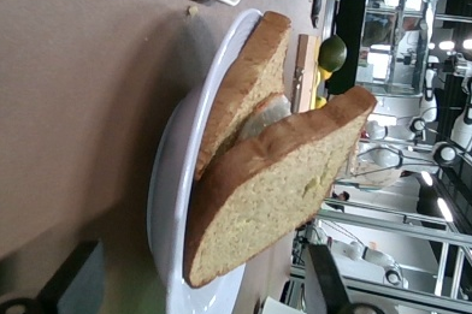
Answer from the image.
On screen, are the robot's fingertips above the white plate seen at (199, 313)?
yes
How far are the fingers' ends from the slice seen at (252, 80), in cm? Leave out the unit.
12.5
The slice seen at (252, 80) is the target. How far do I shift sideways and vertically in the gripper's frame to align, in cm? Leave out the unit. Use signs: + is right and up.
(2.0, 6.6)
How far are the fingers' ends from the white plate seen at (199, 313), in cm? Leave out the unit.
13.3
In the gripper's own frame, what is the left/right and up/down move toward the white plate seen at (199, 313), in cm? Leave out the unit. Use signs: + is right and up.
(-1.1, -7.4)
